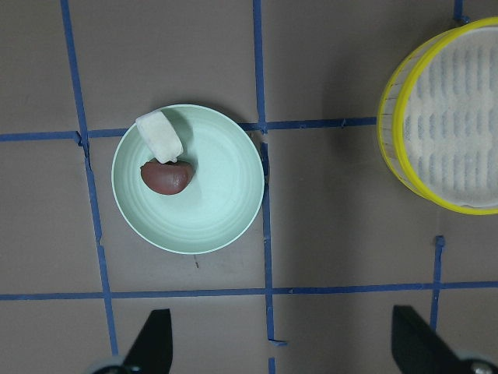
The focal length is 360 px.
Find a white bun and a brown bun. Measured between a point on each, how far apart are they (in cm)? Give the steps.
White bun: pixel (159, 137), depth ~ 43.8 cm
Brown bun: pixel (167, 177), depth ~ 45.2 cm
Difference in the image plane ~ 4.8 cm
Depth difference = 45.2 - 43.8 = 1.4 cm
Straight-line distance = sqrt(difference in the image plane**2 + depth difference**2) = sqrt(4.8**2 + 1.4**2) = 5.0 cm
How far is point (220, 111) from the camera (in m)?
0.474
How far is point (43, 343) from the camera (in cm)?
55.8
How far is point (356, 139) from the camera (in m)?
0.477
